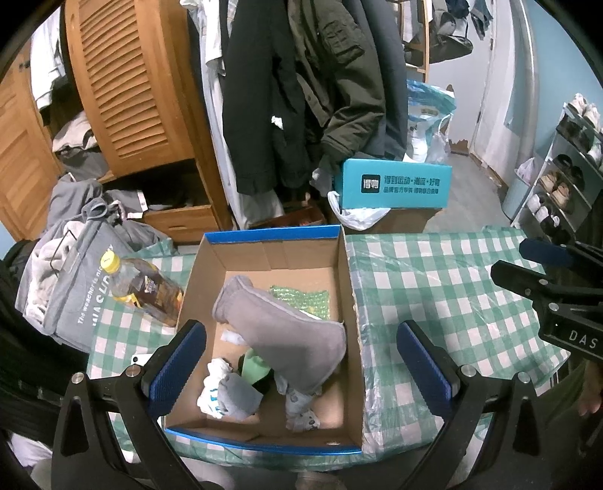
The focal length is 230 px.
[request] the teal box @ x=392, y=184 further from lens than the green bubble sheet @ x=301, y=297
[reply] yes
[request] Between the patterned sock @ x=299, y=412 and pixel x=235, y=244, which is at greater depth?
[reply] pixel x=235, y=244
[request] Tell me if the yellow-capped bottle @ x=139, y=286 is farther away than pixel x=156, y=333.
[reply] no
[request] I'd like to know which is nearer the camera: pixel x=269, y=236 or pixel x=376, y=268.
[reply] pixel x=269, y=236
[request] Estimate the distance between the camera and pixel x=246, y=86.
[reply] 432 millimeters
